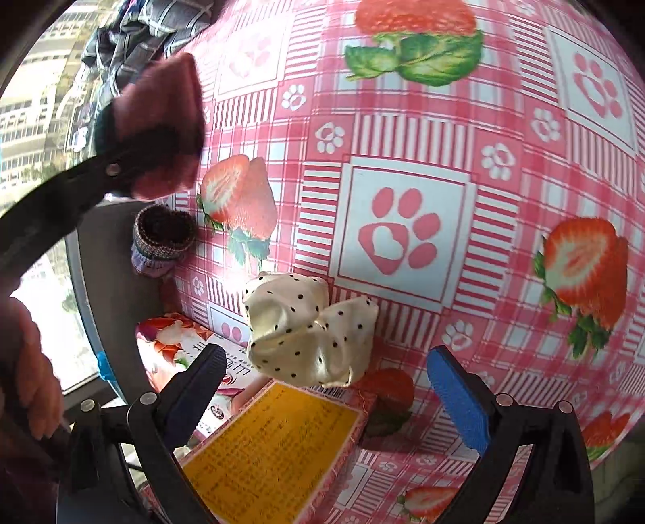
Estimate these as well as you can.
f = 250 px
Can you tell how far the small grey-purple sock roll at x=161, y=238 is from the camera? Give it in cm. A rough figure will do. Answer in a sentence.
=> The small grey-purple sock roll at x=161, y=238 appears at a camera distance of 17 cm.
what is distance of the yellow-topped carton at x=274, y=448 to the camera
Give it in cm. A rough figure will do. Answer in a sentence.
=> Measured from the camera, the yellow-topped carton at x=274, y=448 is 11 cm away.
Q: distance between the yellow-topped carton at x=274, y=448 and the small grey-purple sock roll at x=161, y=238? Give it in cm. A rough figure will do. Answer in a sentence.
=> The real-world distance between the yellow-topped carton at x=274, y=448 and the small grey-purple sock roll at x=161, y=238 is approximately 17 cm.
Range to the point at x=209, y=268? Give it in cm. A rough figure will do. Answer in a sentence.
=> The camera sees the point at x=209, y=268 at a depth of 20 cm.
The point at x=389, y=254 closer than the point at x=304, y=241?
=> Yes.
